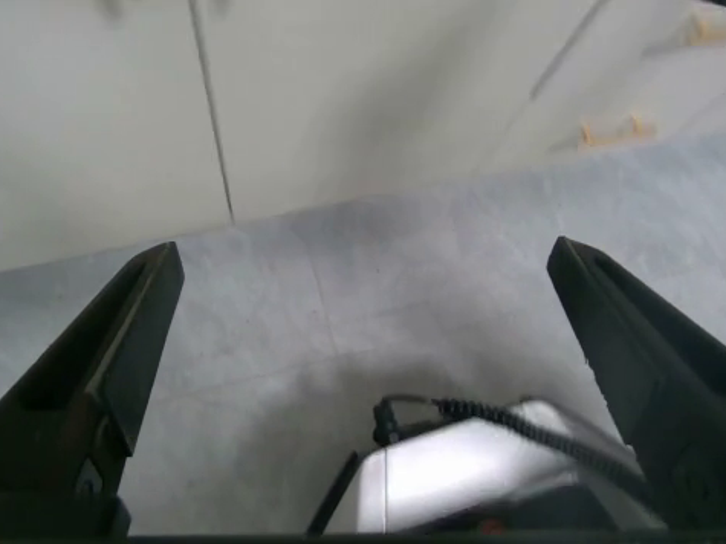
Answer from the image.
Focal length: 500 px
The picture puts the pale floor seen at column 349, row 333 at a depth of 33.1 in.
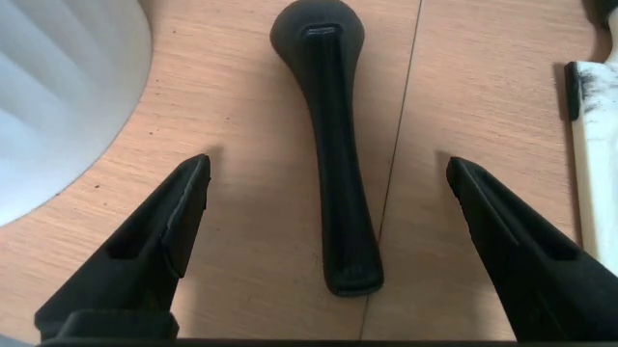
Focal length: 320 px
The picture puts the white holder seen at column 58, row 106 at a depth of 4.7 in.
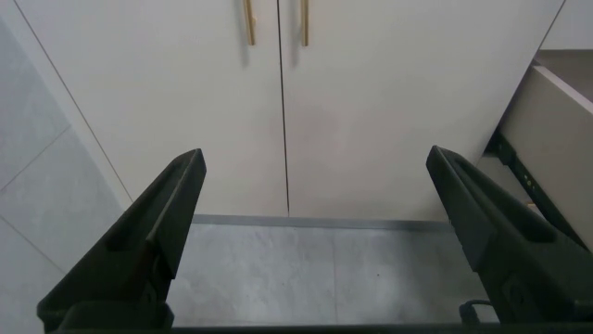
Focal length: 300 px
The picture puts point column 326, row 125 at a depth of 22.5 in.
